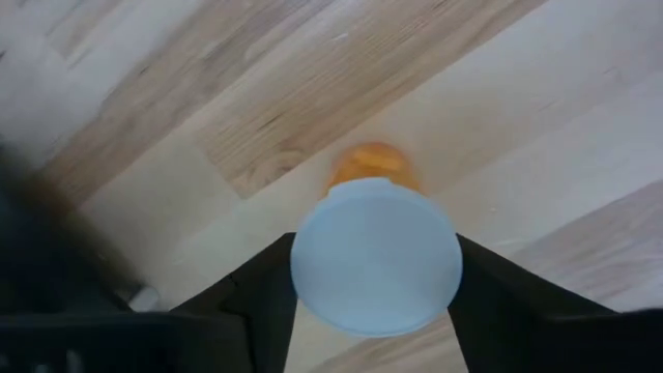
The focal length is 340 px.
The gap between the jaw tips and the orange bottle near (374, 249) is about 0.028 m.
